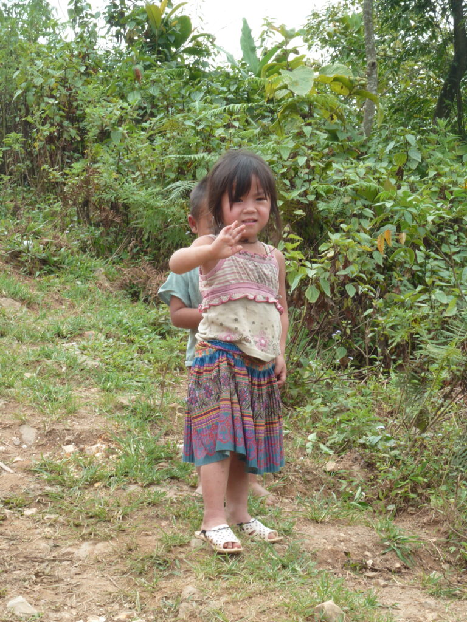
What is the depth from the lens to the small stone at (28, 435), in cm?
327.3
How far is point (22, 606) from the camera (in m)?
2.01
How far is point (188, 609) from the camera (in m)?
2.03
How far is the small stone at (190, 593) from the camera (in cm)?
210.4
